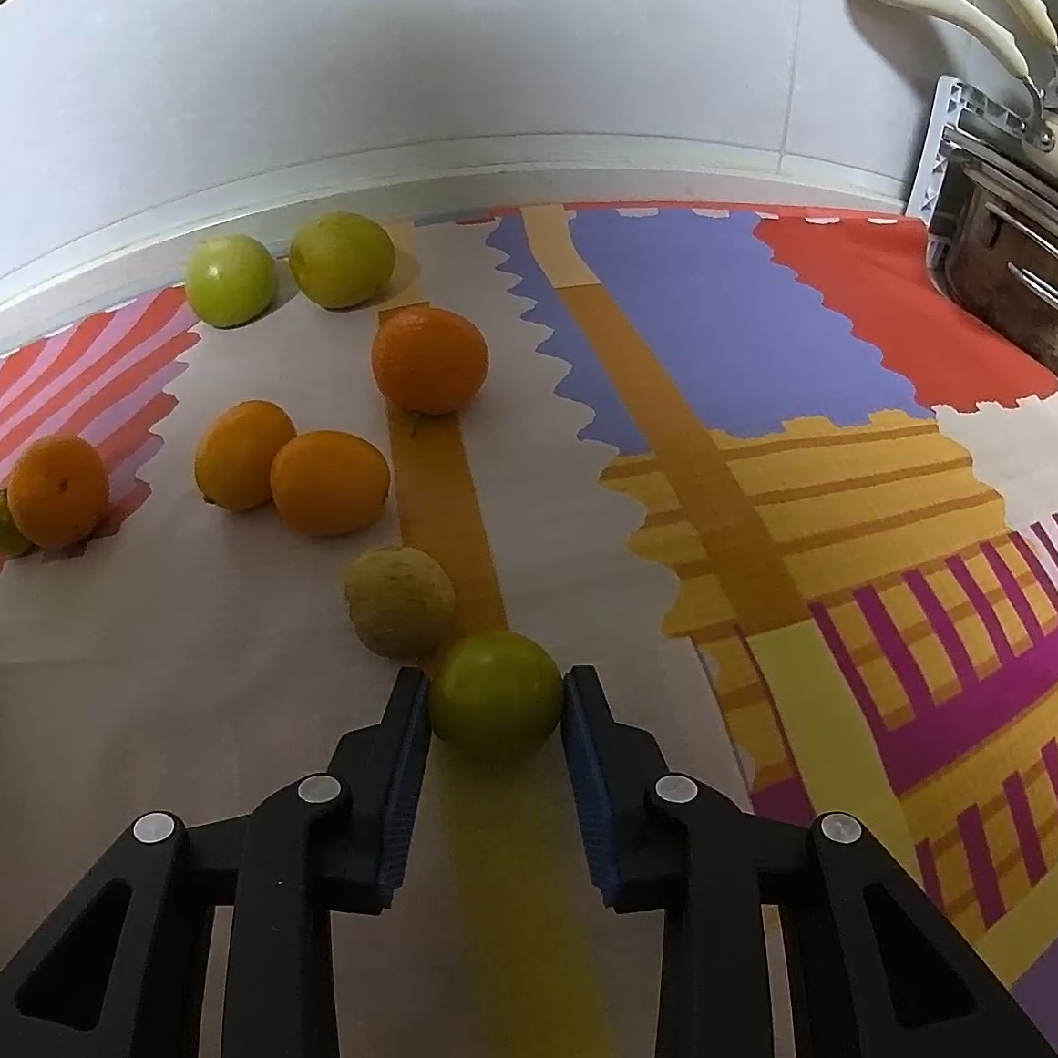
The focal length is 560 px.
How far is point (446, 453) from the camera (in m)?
0.189
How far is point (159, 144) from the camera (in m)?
0.217
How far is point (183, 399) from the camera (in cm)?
21.8
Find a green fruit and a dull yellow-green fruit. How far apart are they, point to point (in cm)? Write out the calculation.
Green fruit: pixel (343, 256), depth: about 22.5 cm
Dull yellow-green fruit: pixel (398, 590), depth: about 13.0 cm
Difference across the image: about 14.5 cm
Depth difference = 22.5 - 13.0 = 9.5 cm
Distance = sqrt(difference across the image^2 + depth difference^2) = sqrt(14.5^2 + 9.5^2) = 17.3 cm
